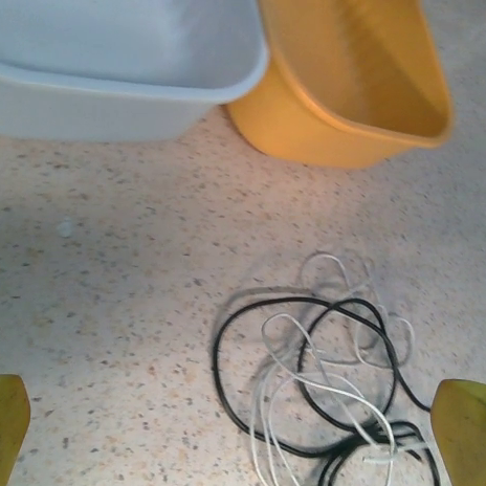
the orange bin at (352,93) distance from lens: 332 mm
the white tub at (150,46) separation from fingertips: 221 mm
left-right and up-down from the gripper axis to the orange bin: right by 99 mm, up by 36 mm
